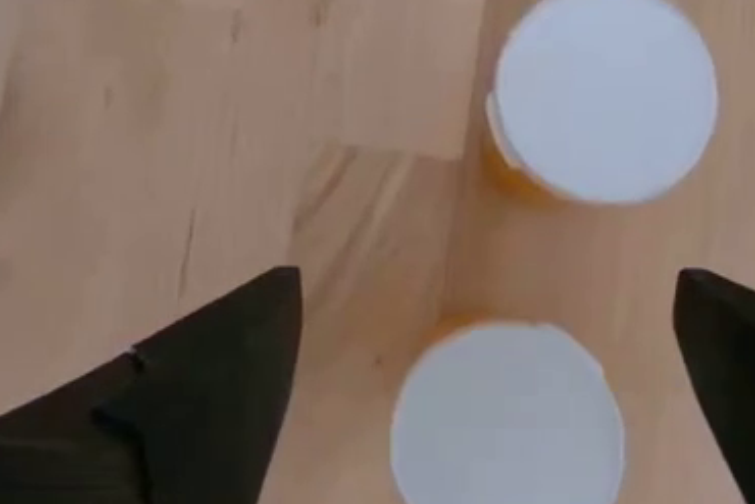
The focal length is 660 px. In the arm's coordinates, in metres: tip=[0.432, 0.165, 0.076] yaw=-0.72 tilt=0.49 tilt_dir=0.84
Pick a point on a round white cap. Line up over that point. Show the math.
Round white cap: pixel (509, 427)
Going straight down, the gripper lands at: (468, 283)
Offset right in the image ≈ 0.005 m
Offset up in the image ≈ -0.027 m
Image right, in the arm's axes = (cos(yaw), sin(yaw)) = (cos(-0.72), sin(-0.72)) = (0.752, -0.659)
Image up, in the arm's axes = (-sin(yaw), cos(yaw)) = (0.659, 0.752)
Move = offset right × image right + offset up × image up = 0.005 × (0.752, -0.659) + (-0.027) × (0.659, 0.752) = (-0.014, -0.024) m
New position = tip + move = (0.432, 0.165) + (-0.014, -0.024) = (0.418, 0.141) m
Distance to move = √((-0.014)² + (-0.024)²) = 0.028 m
Lined up before moving (within 0.02 m)? 0.028 ≥ 0.02, so no
